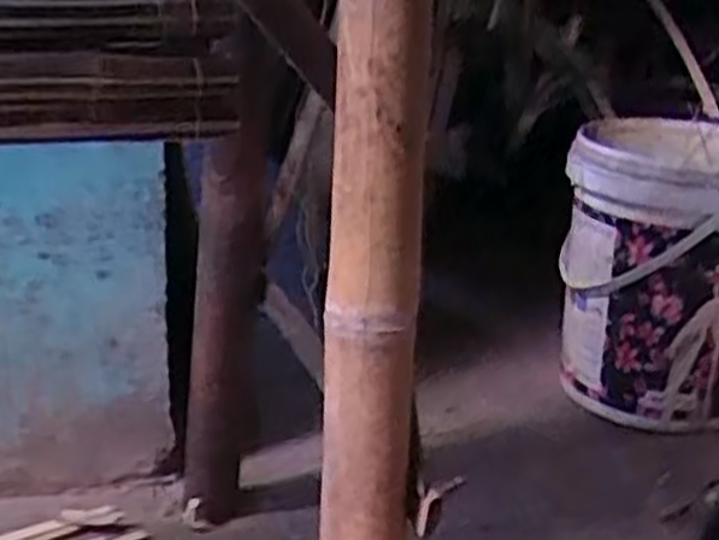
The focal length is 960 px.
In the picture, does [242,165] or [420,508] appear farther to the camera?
[242,165]

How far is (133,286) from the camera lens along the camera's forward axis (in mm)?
1058

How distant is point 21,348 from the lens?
1.022m

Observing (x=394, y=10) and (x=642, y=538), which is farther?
(x=642, y=538)

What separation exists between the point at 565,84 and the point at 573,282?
70.4 cm

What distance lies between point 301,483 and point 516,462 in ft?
0.944

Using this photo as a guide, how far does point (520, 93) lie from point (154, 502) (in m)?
1.202

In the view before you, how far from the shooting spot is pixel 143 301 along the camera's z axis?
42.37 inches

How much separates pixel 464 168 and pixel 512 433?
76.2 centimetres

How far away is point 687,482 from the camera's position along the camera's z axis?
1192 millimetres

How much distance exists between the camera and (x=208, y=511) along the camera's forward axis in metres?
1.075

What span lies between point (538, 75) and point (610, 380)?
31.65 inches

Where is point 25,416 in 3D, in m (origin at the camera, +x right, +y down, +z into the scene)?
(-0.360, 0.158, 1.048)

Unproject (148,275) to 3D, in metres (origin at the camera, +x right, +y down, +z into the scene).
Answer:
(-0.233, 0.006, 1.070)

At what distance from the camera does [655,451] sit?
126.0 cm

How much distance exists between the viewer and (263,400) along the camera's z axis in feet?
3.621

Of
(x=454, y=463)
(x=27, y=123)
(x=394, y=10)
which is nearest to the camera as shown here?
(x=394, y=10)

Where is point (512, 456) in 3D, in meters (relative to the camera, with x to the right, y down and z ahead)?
(0.200, 0.244, 1.257)

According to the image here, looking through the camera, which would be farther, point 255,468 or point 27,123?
point 255,468

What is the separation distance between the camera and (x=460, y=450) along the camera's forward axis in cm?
125.0

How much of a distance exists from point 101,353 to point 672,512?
692 mm

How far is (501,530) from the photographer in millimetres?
1088

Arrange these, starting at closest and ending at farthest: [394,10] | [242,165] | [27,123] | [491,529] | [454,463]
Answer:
[394,10] < [27,123] < [242,165] < [491,529] < [454,463]
